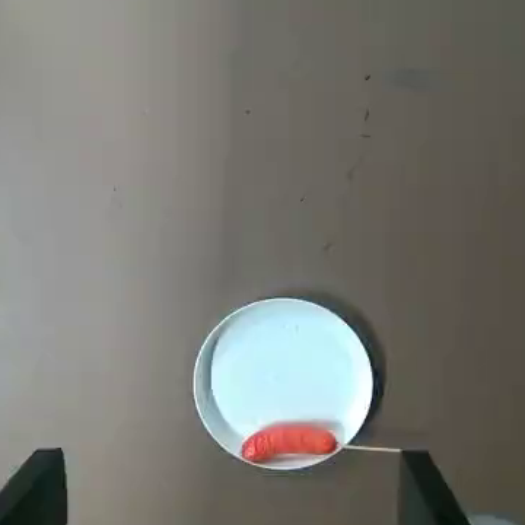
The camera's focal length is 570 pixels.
Question: After going 700 millimetres forward, am I still short of the white plate at column 283, row 360? Answer yes or no.
Answer: No.

Question: How far is the white plate at column 283, row 360 displaced sideways from the gripper fingers in mm? Tell me briefly.
Answer: 24 millimetres to the right, roughly.

